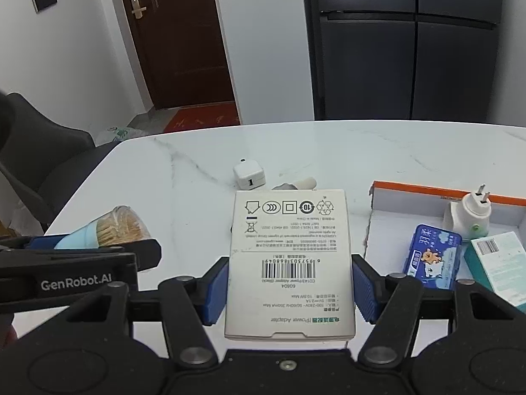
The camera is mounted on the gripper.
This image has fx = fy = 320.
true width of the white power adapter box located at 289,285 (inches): 2.0
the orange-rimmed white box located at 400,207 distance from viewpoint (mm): 401
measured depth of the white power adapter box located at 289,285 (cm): 12.5
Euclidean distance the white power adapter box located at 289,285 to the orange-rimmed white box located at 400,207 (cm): 31.3
